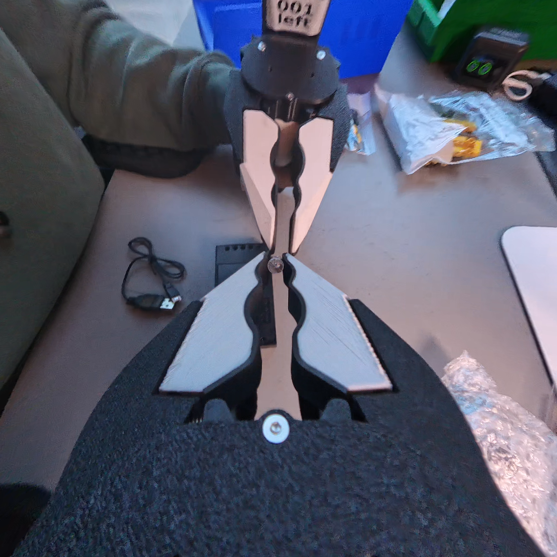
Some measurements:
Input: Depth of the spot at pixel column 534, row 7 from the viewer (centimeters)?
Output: 35.0 centimeters
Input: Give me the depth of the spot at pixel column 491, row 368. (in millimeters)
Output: 220 millimeters
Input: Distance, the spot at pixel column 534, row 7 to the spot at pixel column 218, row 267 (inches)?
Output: 23.8 inches
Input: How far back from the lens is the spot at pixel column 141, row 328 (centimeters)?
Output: 23.3 centimeters
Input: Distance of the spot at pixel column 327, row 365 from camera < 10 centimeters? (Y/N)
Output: Y
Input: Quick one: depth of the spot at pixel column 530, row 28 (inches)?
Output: 14.7 inches
